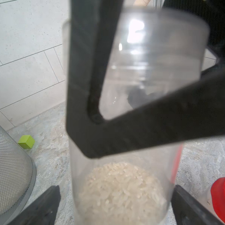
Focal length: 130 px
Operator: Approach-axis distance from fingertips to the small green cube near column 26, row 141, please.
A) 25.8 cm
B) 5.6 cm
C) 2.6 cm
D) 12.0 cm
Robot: A
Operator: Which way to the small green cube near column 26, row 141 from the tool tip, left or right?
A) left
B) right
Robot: A
